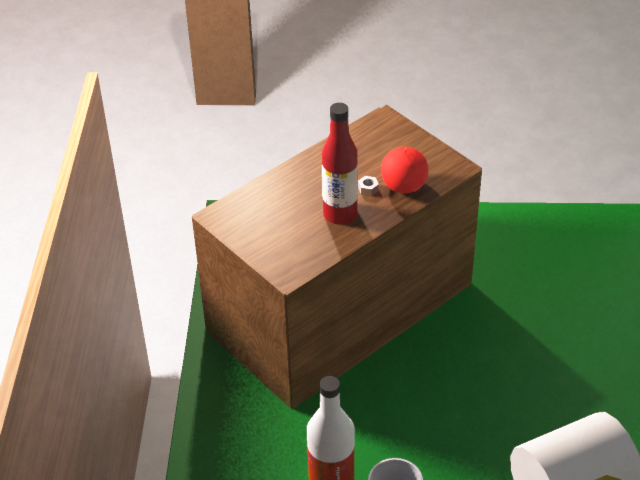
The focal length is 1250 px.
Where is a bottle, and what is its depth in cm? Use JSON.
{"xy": [331, 437], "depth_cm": 194.7}
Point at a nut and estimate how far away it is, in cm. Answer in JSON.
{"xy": [368, 186], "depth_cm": 219.9}
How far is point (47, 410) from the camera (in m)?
2.08
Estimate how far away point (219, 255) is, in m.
2.16
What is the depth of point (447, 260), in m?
2.34
